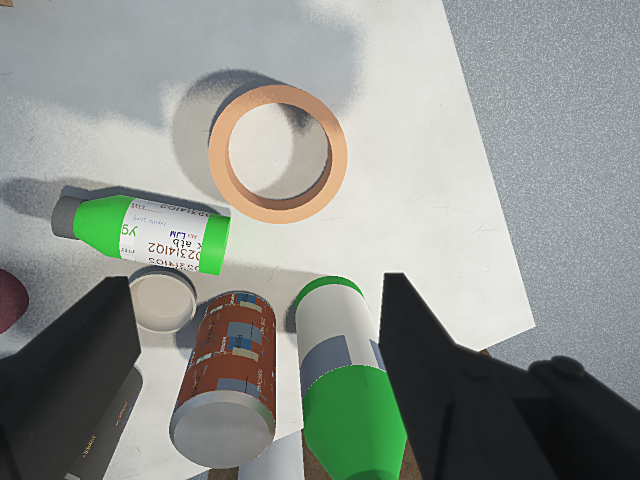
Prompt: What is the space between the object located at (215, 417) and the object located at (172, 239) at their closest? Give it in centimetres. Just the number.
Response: 3.1

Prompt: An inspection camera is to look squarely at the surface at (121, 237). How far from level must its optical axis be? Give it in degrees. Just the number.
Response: 83

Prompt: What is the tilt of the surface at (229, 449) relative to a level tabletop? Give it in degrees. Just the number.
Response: 0

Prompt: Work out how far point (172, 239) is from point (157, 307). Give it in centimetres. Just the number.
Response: 9.6

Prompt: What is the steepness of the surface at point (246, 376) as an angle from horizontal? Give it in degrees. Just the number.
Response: 90

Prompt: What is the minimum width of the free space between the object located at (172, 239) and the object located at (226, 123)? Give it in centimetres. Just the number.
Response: 0.9

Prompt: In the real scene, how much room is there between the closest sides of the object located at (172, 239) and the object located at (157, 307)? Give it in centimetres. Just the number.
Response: 1.5

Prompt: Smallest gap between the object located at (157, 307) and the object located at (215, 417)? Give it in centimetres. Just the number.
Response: 0.7

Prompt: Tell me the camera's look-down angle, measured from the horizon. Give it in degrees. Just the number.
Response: 66

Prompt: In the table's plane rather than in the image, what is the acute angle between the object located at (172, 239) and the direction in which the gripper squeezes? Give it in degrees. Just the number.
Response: 14

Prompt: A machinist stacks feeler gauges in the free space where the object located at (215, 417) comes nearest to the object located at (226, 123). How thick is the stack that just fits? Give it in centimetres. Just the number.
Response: 7.5

